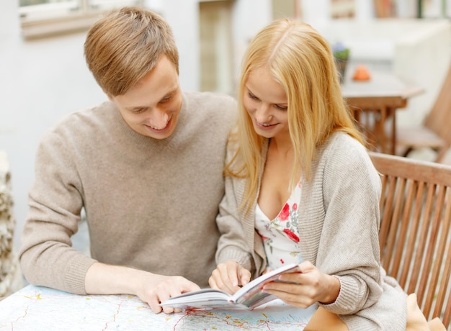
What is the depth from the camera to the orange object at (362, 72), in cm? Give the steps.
Opposite edges: (352, 76), (371, 76)
True size parallel to the image plane ~ 14.6 cm
Apparent size = 371 - 352 = 19 px
Focal length ~ 610 px
Depth = focal length * true size / apparent size = 610 * 14.6 / 19 = 468.7 cm
